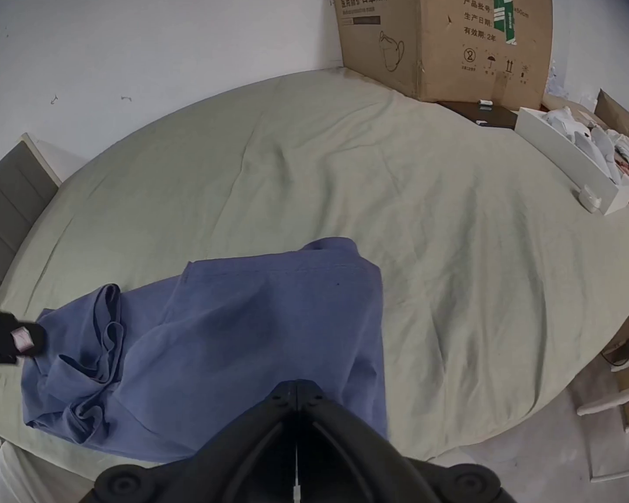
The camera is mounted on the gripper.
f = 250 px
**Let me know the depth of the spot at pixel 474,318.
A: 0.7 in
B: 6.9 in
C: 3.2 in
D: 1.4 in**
B

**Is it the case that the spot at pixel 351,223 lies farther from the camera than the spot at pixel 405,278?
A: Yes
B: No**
A

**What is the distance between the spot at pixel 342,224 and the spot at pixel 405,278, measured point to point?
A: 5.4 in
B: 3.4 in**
B

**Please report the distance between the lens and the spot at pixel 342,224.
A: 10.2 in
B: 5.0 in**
A

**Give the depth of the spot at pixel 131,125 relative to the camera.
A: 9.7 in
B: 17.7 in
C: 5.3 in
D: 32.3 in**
D

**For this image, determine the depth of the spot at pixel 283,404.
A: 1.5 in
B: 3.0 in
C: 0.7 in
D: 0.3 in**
B

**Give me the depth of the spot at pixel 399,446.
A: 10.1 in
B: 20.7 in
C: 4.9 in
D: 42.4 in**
C

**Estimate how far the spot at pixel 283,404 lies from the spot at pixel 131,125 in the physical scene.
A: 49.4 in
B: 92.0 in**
A

